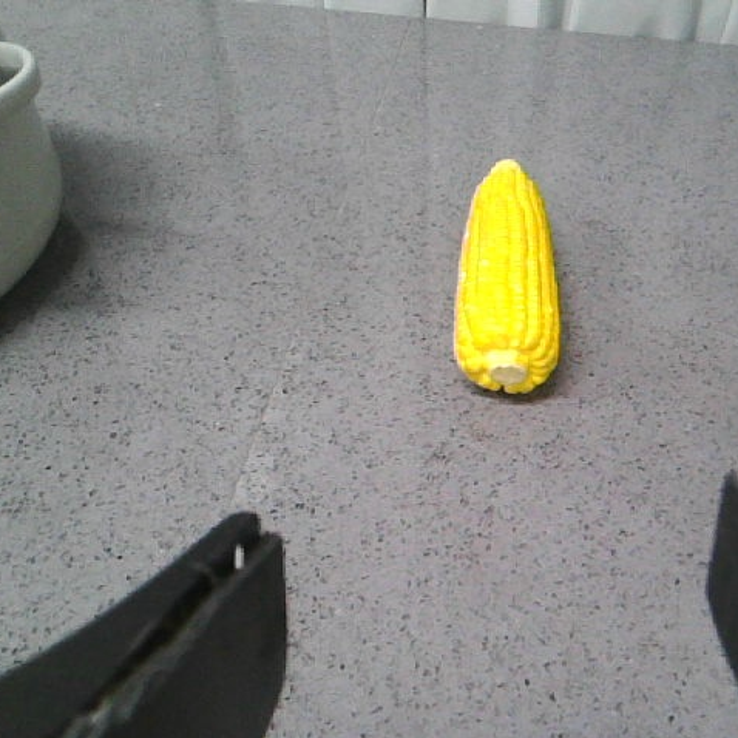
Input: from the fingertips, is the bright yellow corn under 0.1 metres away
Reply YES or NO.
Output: NO.
